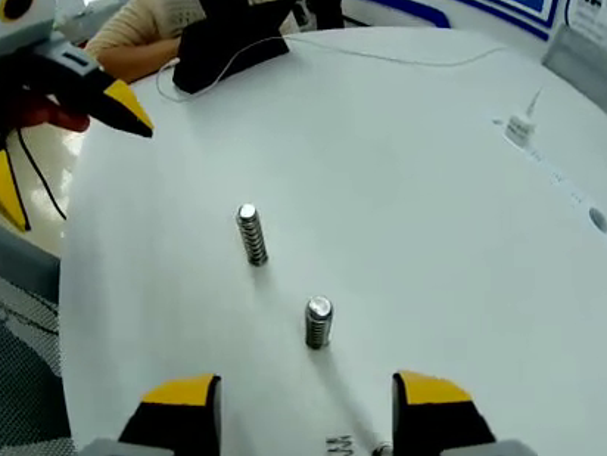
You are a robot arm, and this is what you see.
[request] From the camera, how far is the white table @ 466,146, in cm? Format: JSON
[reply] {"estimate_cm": 34.3}
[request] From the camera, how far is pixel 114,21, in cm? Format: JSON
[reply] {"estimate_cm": 44.7}
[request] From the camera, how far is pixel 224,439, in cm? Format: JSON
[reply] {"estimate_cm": 16.1}
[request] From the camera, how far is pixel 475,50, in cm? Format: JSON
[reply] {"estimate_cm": 62.7}
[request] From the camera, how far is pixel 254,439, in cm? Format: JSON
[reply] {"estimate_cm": 16.2}
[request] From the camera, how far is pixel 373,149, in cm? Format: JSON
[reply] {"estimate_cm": 33.6}
